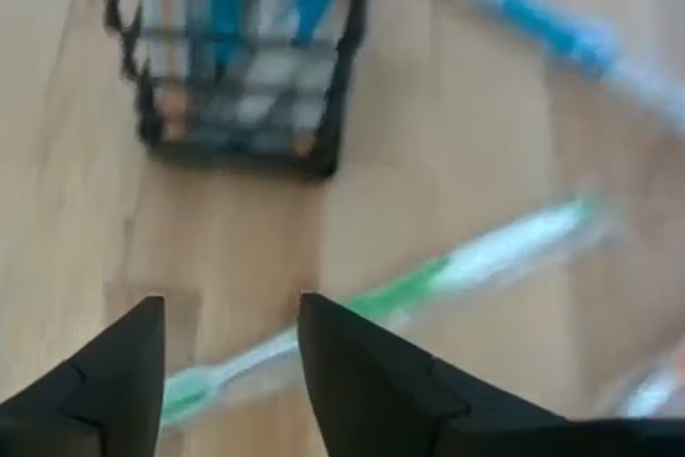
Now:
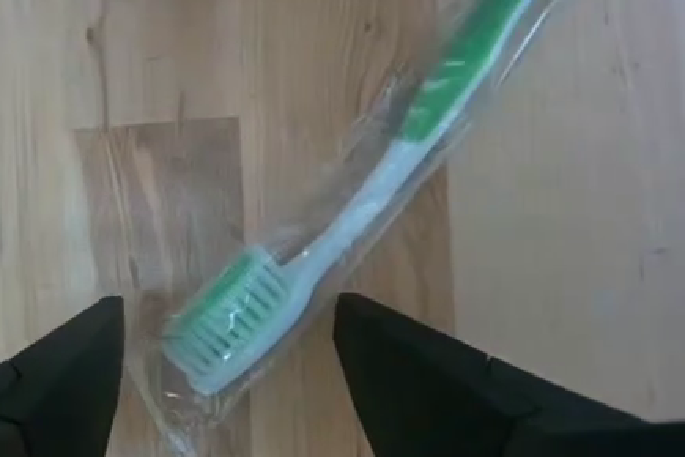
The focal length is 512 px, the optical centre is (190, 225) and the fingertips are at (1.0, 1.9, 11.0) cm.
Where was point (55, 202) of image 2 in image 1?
[83, 321]
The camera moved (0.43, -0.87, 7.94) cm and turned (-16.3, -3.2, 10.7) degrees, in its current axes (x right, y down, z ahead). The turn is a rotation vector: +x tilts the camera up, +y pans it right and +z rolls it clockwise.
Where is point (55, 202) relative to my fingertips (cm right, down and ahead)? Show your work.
Same point in image 1: (83, 321)
Lens distortion: small
Without the rotation = (83, 321) rotated by (16.3, 3.2, -10.7) degrees = (120, 190)
Parallax in x = 120 - 55 = 65 px
Pixels from centre = 120 - 190 = -70 px
Depth = (focal length * move right - pixels from centre * move ahead) / parallax = (512 * 0.43 - (-70) * 7.94) / 65 = (220.16 - (-555.8)) / 65 = 775.96 / 65 = 11.9 cm
Right of the camera = (x - centre x) * depth / focal length = (55 - 190) * 11.9 / 512 = -3.1 cm
Down from the camera = (y - centre y) * depth / focal length = (202 - 225) * 11.9 / 512 = -0.5 cm
From the fingertips = (right, down, depth) - fingertips = (-3.1, -0.5, 11.9) - (1.0, 1.9, 11.0) = (-4.1, -2.4, 0.9) cm
Would closing now pinch that exact spot? no
